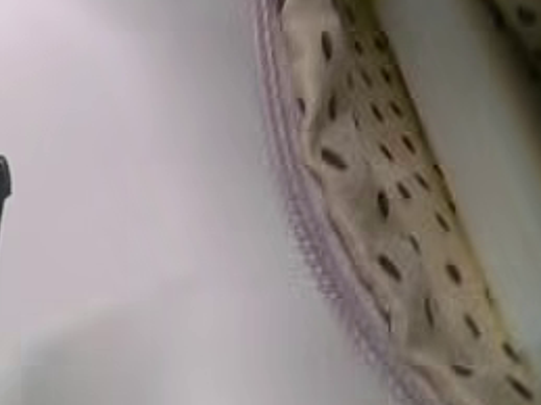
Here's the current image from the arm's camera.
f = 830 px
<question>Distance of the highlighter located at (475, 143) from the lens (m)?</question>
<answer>0.145 m</answer>
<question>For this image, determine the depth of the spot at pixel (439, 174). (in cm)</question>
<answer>14.6 cm</answer>
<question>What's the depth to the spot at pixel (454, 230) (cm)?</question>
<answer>13.6 cm</answer>
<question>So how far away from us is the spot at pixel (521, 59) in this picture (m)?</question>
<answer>0.150 m</answer>
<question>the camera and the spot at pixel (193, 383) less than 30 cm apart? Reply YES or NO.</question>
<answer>YES</answer>
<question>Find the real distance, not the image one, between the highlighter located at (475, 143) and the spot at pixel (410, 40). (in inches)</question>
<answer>0.9 in</answer>
